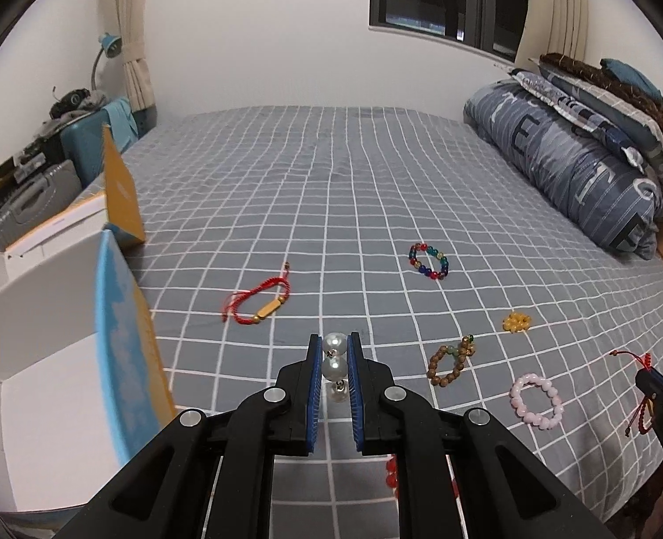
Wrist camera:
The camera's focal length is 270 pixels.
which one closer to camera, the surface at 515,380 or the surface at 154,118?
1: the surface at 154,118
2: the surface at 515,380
2
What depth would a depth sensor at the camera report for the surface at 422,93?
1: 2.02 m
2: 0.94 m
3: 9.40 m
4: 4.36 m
2
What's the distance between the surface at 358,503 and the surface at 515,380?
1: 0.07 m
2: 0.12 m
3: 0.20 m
3
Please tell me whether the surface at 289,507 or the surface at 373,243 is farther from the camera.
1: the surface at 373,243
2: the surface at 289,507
1
